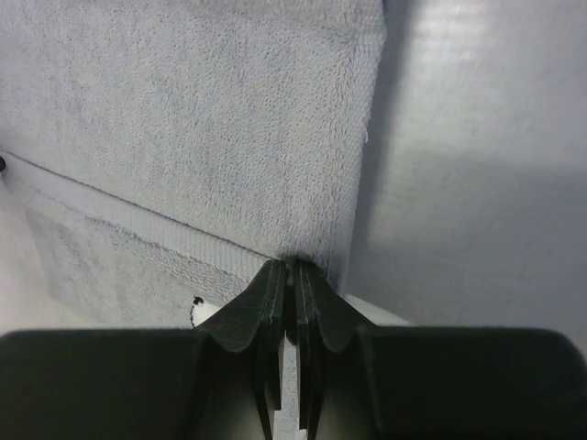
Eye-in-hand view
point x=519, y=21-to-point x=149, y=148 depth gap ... 8.4 centimetres
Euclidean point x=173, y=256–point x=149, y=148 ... 5.6 centimetres
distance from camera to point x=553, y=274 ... 10.5 centimetres
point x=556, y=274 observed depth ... 10.5 centimetres
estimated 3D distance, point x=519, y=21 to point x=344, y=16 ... 4.6 centimetres
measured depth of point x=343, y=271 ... 14.3 centimetres
